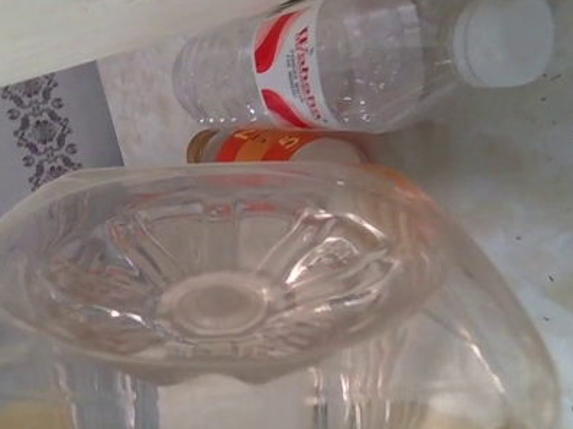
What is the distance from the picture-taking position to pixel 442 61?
0.222 meters

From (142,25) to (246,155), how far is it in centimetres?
13.0

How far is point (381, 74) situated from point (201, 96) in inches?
4.99

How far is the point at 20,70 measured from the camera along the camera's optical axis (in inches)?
7.65

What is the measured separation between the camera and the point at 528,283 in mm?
269

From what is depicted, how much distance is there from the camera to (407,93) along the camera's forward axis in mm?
242

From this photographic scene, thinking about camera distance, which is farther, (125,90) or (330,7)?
(125,90)

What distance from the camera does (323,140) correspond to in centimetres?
30.2

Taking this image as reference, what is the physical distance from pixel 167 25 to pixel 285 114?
0.242 feet

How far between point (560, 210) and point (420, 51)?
3.46 inches

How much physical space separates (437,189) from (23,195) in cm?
55.6

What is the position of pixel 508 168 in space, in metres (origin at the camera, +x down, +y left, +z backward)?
(-0.020, -0.095, -0.258)

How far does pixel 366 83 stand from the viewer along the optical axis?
0.240 metres

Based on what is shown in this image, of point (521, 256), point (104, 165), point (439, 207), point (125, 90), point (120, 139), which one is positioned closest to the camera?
point (521, 256)

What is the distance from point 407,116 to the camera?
0.255m

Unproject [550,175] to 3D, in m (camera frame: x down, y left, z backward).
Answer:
(-0.016, -0.107, -0.244)

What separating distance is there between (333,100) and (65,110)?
54.9 cm

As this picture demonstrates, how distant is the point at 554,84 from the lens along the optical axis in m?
0.230

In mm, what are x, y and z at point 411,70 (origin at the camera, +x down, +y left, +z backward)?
(-58, -49, -234)

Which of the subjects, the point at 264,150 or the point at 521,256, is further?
the point at 264,150

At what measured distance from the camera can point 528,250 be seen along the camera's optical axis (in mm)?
263

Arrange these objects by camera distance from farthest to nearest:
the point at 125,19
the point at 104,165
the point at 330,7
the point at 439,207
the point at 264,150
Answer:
the point at 104,165, the point at 264,150, the point at 439,207, the point at 330,7, the point at 125,19

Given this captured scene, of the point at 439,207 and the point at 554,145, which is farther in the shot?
the point at 439,207
